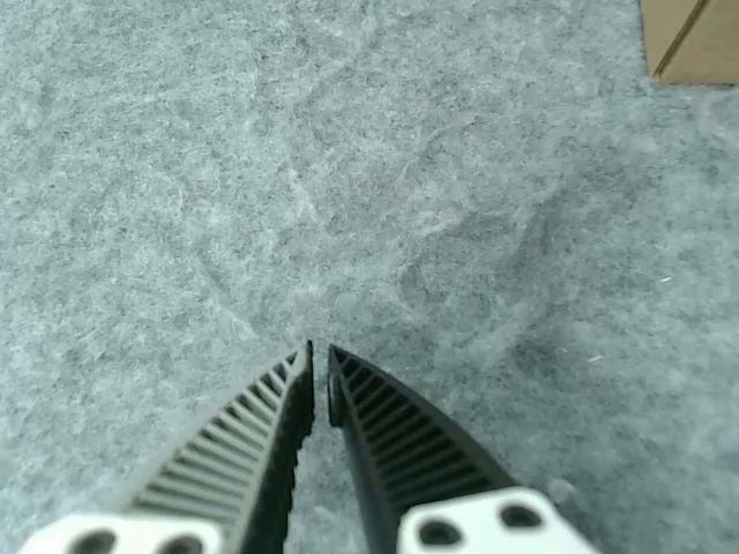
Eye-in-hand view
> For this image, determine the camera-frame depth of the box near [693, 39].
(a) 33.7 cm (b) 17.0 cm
(b)
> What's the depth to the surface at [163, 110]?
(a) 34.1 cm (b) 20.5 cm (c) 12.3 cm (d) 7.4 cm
(b)
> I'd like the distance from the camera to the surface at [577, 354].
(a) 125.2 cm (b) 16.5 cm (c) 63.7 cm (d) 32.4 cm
(b)
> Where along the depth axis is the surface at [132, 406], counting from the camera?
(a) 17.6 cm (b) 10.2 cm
(a)
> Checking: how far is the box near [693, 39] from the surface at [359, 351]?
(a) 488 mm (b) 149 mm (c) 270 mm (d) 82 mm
(b)
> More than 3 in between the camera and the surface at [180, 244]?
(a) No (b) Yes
(b)
